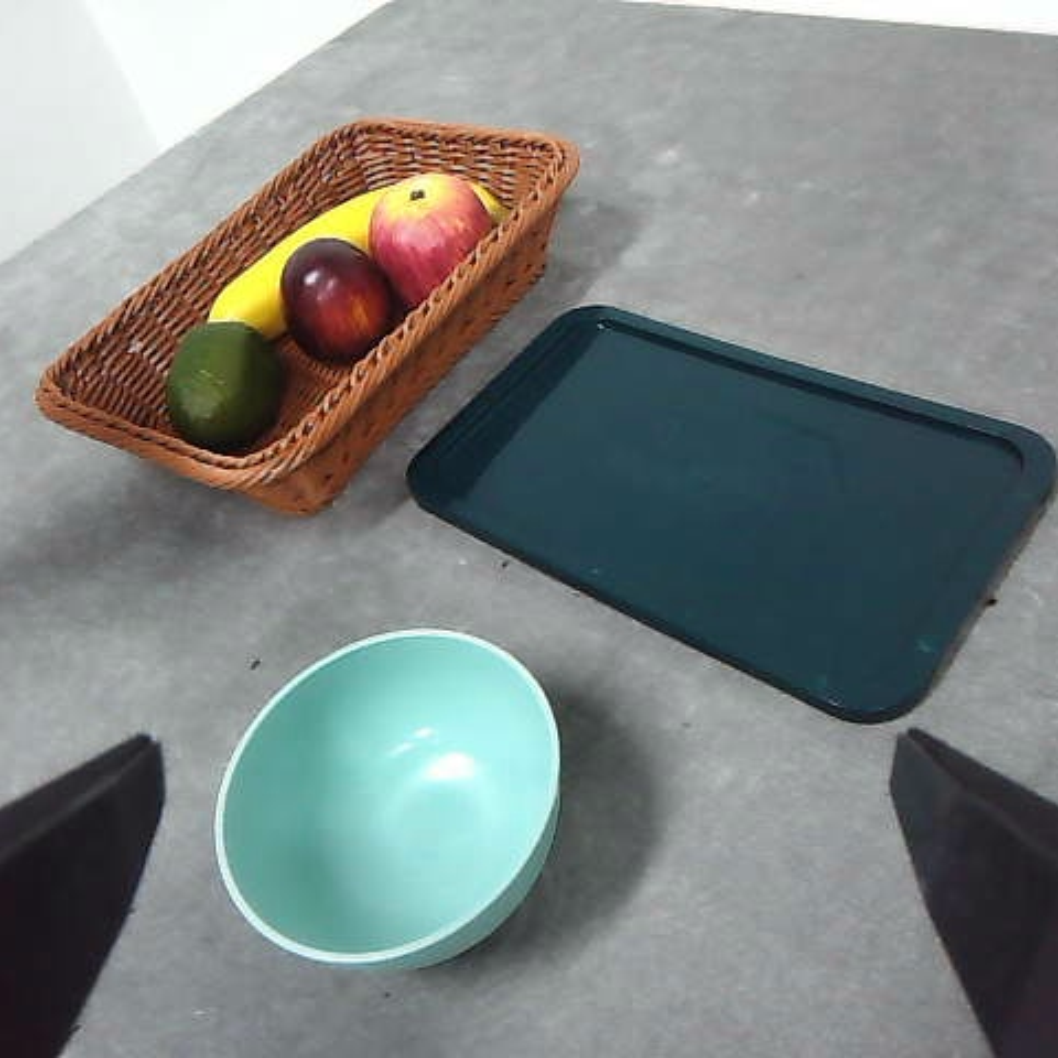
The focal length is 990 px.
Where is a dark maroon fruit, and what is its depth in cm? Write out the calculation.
Location: (338, 298)
Opposite edges: (295, 339), (373, 261)
Size in the image = √((373 - 295)² + (339 - 261)²) = 110 px
True size ≈ 6.1 cm
Depth = focal length × true size / size in the image = 990 × 6.1 / 110 = 54.9 cm
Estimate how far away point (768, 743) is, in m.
0.372
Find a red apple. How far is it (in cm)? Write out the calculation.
Location: (433, 232)
Opposite edges: (382, 268), (469, 181)
Size in the image = √((469 - 382)² + (268 - 181)²) = 123 px
True size ≈ 6.8 cm
Depth = focal length × true size / size in the image = 990 × 6.8 / 123 = 54.7 cm
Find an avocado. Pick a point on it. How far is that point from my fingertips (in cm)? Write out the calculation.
Where the fingertips would meet: pixel (534, 764), depth ≈ 12.3 cm
Avocado: pixel (225, 382), depth ≈ 51.0 cm
Forward = object depth - fingertip depth = 51.0 - 12.3 = 38.7 cm
Right of the fingertips ≈ -15.5 cm
Down from the fingertips ≈ -10.3 cm
Total distance = √(forward² + right² + down²) = √(38.7² + (-15.5)² + (-10.3)²) = 42.9 cm
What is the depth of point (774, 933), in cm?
32.7
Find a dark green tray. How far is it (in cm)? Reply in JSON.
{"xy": [741, 497], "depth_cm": 45.0}
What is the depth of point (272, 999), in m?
0.353
